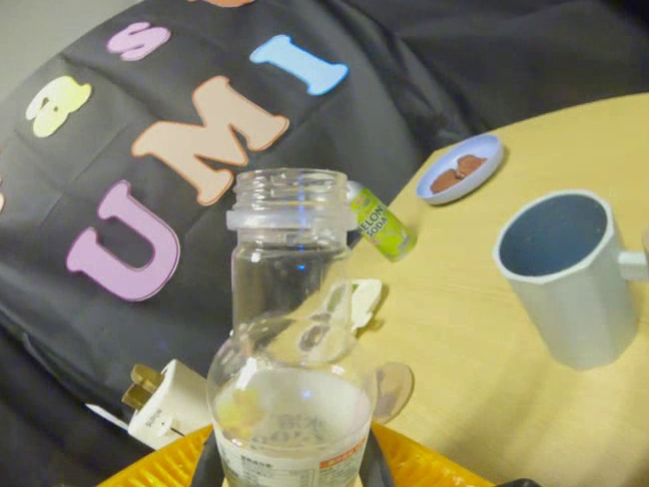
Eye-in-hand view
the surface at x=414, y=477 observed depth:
8.1 centimeters
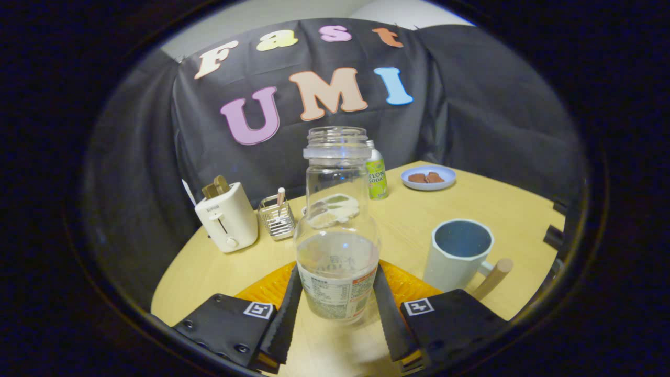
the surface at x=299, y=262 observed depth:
10.5 centimeters
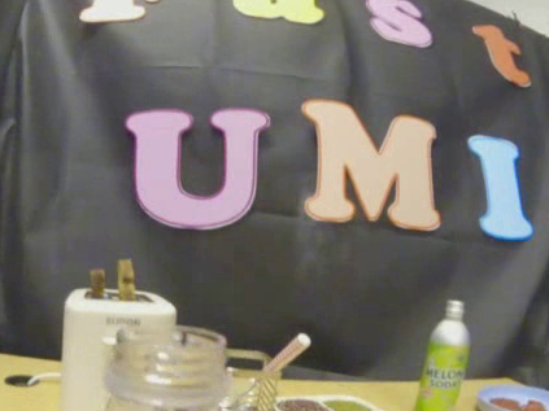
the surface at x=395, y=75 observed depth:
108.7 centimeters
